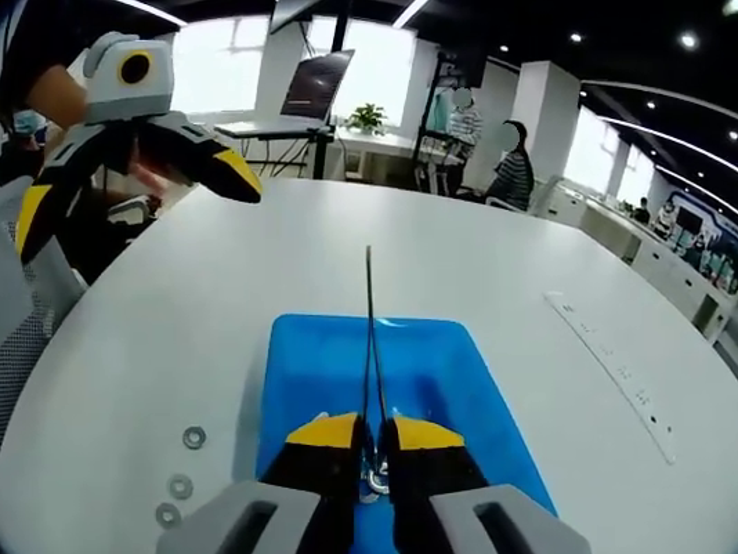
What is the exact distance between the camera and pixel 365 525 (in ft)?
0.354

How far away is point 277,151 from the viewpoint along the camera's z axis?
3805 mm

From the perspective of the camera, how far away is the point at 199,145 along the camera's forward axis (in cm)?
16.5

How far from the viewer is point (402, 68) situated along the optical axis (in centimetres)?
349.7

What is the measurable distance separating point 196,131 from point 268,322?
0.549 ft

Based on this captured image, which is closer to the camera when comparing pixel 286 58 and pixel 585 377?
pixel 585 377

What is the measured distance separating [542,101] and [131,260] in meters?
4.402

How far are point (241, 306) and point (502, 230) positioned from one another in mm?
552

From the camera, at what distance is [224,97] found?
3370mm

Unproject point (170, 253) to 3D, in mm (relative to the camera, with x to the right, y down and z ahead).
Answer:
(-242, -30, 296)

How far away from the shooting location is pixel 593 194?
4076 millimetres

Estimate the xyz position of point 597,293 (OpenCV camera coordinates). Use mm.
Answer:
(410, 27, 406)

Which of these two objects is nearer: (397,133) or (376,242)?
(376,242)

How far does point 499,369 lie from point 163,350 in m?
0.277

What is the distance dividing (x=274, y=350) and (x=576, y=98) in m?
4.882

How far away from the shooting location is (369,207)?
539 millimetres

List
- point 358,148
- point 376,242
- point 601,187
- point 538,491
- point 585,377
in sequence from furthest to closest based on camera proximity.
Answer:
point 601,187 > point 358,148 > point 376,242 > point 585,377 > point 538,491

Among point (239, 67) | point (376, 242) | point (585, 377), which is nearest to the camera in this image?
point (585, 377)

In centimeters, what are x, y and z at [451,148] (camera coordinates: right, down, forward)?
(61.1, -97.3, 199.0)

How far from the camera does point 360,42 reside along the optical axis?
10.515ft

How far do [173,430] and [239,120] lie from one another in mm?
4620

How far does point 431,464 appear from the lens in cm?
7.0
